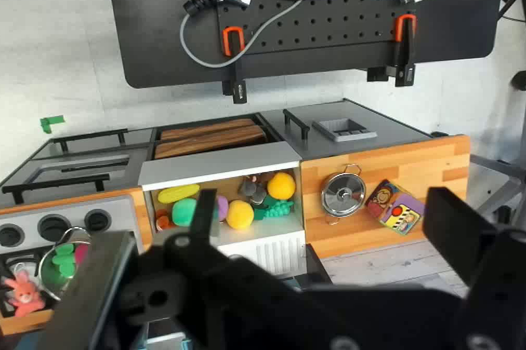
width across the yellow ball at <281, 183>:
6 cm
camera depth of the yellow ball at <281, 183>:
84 cm
